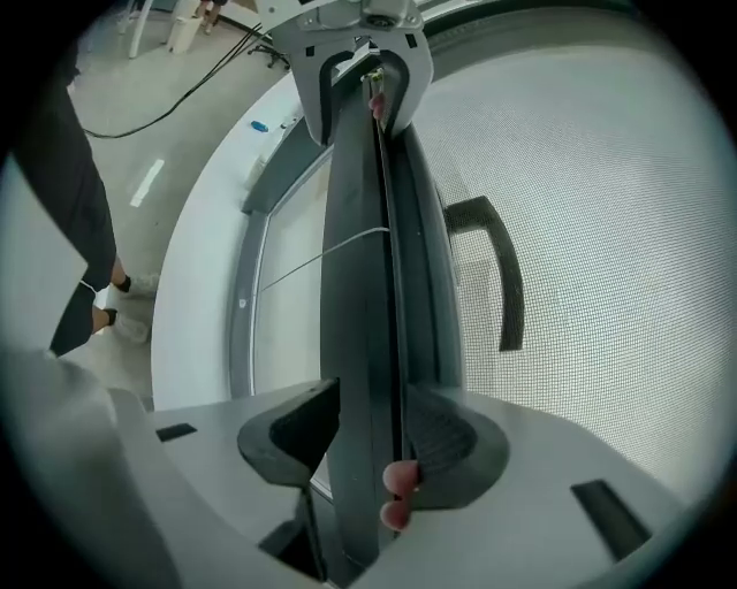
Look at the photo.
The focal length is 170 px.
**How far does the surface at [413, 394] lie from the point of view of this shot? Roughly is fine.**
Around 9 cm

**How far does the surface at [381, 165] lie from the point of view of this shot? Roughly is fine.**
Around 14 cm

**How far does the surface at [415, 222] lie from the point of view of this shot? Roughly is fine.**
Around 12 cm

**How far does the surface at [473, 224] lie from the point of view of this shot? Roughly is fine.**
Around 13 cm

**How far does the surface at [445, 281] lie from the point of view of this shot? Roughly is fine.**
Around 11 cm

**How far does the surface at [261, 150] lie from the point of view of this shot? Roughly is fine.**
Around 63 cm

